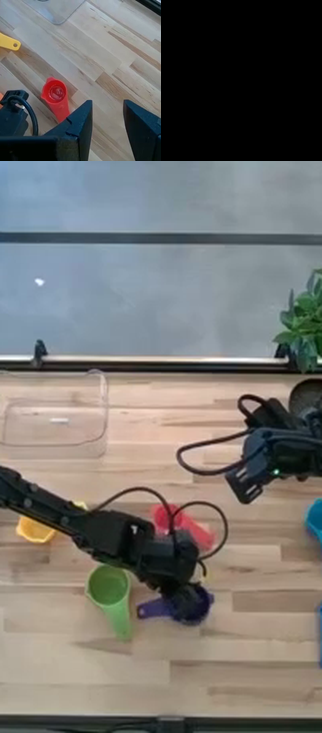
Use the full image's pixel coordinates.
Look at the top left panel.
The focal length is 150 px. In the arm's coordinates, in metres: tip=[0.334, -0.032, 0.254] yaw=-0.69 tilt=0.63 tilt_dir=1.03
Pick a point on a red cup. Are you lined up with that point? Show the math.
Red cup: at (55, 95)
Where the gripper would land, going straight down: (111, 116)
Gap right in the picture: about -0.143 m
Gap up in the picture: about 0.053 m
Picture right, in the arm's axes = (cos(yaw), sin(yaw)) = (cos(-0.69), sin(-0.69)) = (0.771, -0.637)
Picture up, in the arm's axes = (-sin(yaw), cos(yaw)) = (0.637, 0.771)
Move = gap right * picture right + gap up * picture up = -0.143 * (0.771, -0.637) + 0.053 * (0.637, 0.771) = (-0.076, 0.132) m
Target = tip + move = (0.334, -0.032) + (-0.076, 0.132) = (0.258, 0.100) m
Distance to move = sqrt((-0.076)^2 + 0.132^2) = 0.152 m
Lined up (within 0.02 m)? 0.152 >= 0.02, so no
